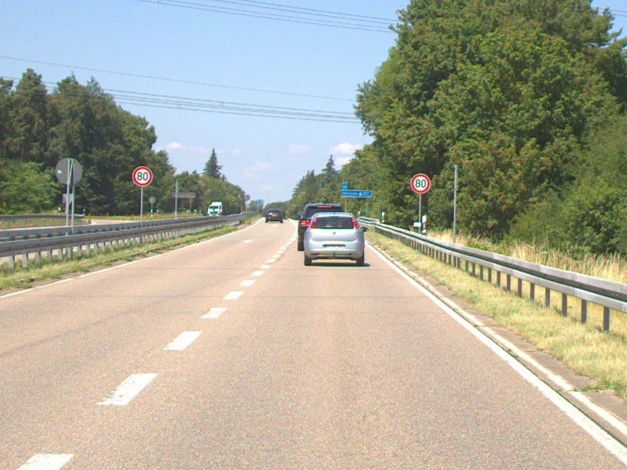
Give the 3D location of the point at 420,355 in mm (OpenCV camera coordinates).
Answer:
(1132, 1271, 20647)

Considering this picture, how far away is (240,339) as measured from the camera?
22888 mm

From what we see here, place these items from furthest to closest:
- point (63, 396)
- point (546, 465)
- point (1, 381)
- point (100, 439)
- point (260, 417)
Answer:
point (1, 381) → point (63, 396) → point (260, 417) → point (100, 439) → point (546, 465)

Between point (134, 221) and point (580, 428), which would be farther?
point (134, 221)

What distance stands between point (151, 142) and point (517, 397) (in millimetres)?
57769

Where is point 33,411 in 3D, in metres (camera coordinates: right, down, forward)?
(-2.12, 1.33, 14.81)

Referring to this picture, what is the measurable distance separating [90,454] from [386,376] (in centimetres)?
625

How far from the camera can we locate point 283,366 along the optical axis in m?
19.2

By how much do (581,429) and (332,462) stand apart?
2.66 metres

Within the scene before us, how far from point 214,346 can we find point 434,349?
2.45 meters

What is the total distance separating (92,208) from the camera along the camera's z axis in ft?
175

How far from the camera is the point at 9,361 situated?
63.5ft

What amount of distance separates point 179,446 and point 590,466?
2722 mm

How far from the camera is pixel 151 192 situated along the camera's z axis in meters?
73.3

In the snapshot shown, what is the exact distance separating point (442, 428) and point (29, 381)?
189 inches

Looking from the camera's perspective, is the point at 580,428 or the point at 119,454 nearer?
the point at 119,454

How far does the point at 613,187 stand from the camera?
47942 mm

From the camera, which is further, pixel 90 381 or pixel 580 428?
pixel 90 381

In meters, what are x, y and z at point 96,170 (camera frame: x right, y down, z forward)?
(-6.06, -1.79, 54.65)

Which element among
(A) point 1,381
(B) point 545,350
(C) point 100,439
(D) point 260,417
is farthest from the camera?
(B) point 545,350

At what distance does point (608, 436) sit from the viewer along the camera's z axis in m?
13.4

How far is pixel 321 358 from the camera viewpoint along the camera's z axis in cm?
2010

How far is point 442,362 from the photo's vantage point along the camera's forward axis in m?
19.7
